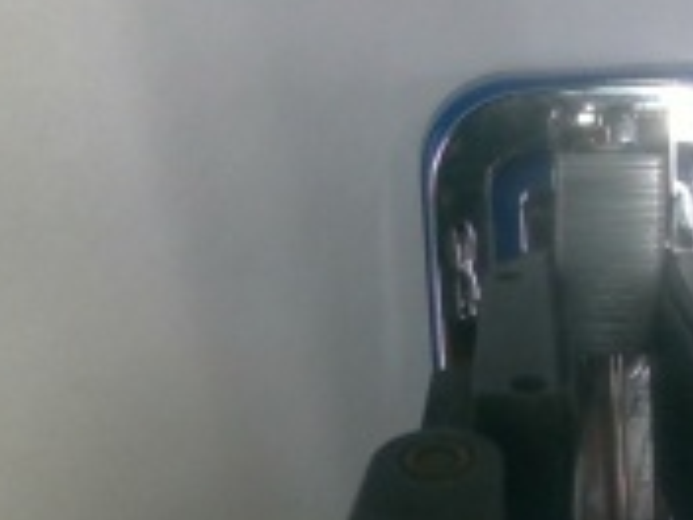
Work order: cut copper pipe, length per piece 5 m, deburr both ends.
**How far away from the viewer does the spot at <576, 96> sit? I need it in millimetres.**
125 millimeters or so.

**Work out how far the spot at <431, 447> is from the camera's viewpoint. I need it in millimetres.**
It's about 73 millimeters away.

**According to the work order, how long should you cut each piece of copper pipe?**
5 m

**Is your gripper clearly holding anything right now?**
It isn't clear from this view whether the gripper is holding anything.

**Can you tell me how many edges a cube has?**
Twelve edges

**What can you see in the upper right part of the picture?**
There is a shiny, mirror-like object with a rounded corner and a blue edge.

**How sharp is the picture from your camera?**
The picture is rather blurry and soft, with little fine detail.

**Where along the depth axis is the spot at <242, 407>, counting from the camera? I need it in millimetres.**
158 millimeters or so.

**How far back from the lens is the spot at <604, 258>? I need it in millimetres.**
Its depth is about 98 millimeters.

